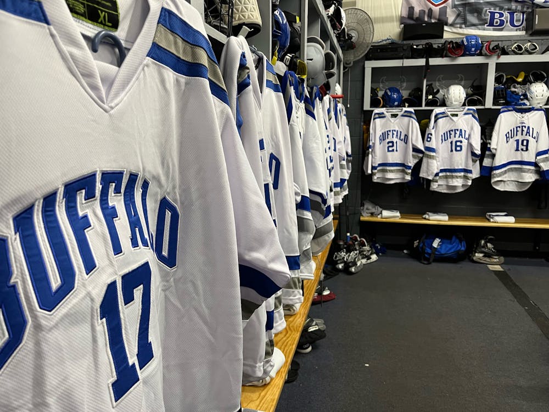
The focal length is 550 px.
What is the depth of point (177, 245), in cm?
137.0
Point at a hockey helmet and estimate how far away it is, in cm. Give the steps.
Pixel: (315, 62)
Edge pixels: (313, 37), (316, 85)
Size in pixels = sqrt((316 - 313)**2 + (85 - 37)**2) = 48 px
Physical size ~ 24.9 cm
Depth = focal length * physical size / size in pixels = 550 * 24.9 / 48 = 285.3 cm
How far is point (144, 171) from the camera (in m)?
1.28
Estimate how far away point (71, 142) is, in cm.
114.7
